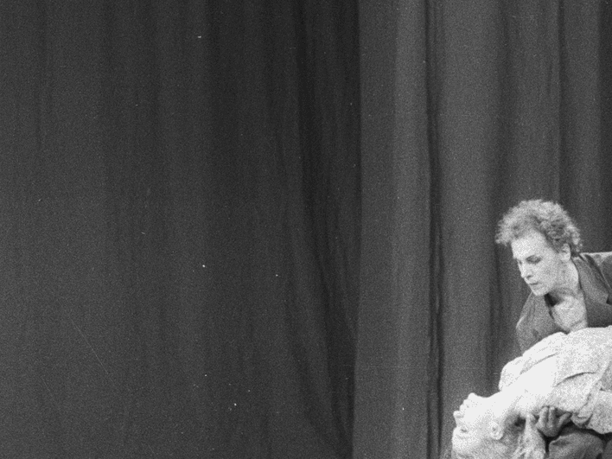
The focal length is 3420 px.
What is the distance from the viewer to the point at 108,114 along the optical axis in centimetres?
1406

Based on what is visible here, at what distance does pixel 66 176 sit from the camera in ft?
45.9

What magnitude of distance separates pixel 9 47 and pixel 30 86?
18 centimetres

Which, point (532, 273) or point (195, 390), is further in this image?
point (195, 390)

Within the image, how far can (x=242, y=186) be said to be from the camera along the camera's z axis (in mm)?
14167

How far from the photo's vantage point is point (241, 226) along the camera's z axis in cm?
1415

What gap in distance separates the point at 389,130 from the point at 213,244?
4.21 feet

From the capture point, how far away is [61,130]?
45.9 feet

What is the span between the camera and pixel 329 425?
14.1m

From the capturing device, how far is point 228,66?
46.5 ft

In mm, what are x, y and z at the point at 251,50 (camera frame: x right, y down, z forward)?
(-223, -741, 14198)

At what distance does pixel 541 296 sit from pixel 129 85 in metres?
6.54

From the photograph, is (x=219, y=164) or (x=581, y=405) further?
(x=219, y=164)

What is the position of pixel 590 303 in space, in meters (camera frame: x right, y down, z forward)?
(0.64, 0.17, 7.64)

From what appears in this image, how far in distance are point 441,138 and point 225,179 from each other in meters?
1.46

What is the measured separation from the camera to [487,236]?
42.0ft

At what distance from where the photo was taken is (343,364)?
14.2m

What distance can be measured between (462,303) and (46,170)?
2.08 metres

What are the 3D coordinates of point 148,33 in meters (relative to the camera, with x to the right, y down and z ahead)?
(-0.65, -0.81, 14.11)

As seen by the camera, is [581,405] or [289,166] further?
[289,166]

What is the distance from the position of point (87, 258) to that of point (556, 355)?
268 inches
